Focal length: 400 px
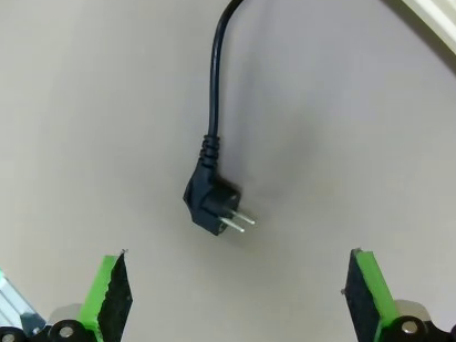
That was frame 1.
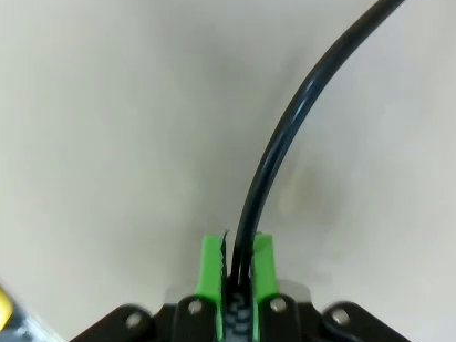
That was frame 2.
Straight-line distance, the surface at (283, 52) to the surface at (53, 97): 10.9 centimetres.
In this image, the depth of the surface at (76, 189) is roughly 19.1 centimetres.
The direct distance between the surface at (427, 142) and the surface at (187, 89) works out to 11.4 centimetres.
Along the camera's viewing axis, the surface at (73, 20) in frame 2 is 16.6 centimetres out.
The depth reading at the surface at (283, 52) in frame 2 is 16.6 centimetres.
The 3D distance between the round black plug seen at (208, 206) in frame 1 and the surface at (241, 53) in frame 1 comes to 11.6 centimetres.
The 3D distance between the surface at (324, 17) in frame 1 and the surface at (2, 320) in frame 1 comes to 59.2 centimetres.
